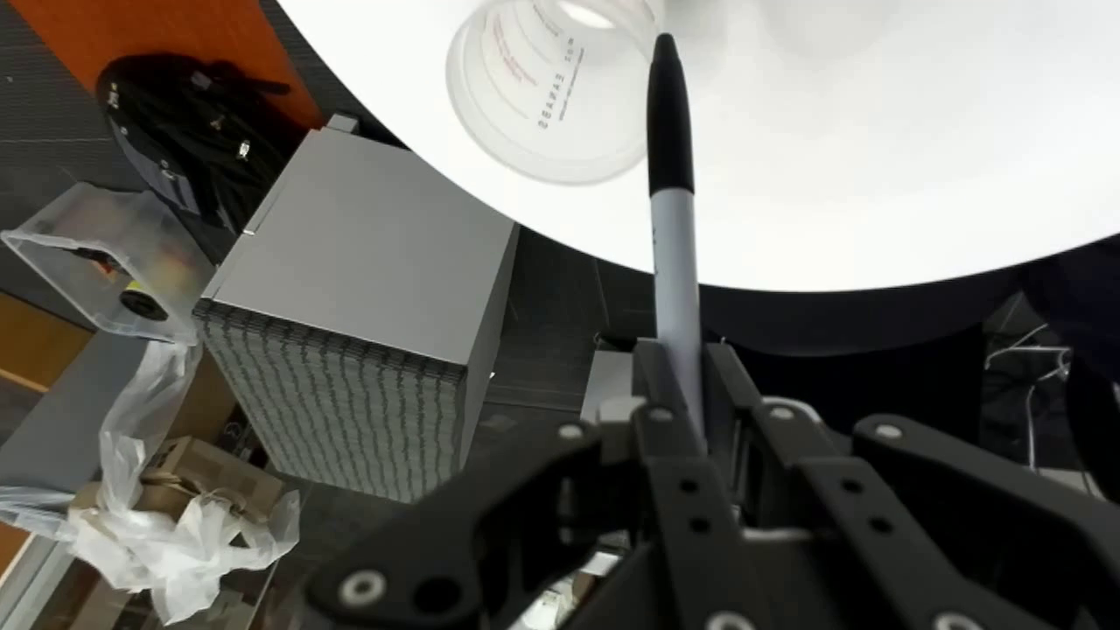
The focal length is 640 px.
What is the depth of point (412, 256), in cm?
128.7
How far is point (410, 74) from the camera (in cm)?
41.7
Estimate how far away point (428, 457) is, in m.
1.579
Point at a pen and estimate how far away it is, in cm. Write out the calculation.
Position in the image: (673, 236)
Opposite edges: (653, 239), (695, 237)
Apparent size = sqrt((695 - 653)^2 + (239 - 237)^2) = 42 px
True size: about 1.1 cm
Distance = focal length * true size / apparent size = 640 * 1.1 / 42 = 16.8 cm
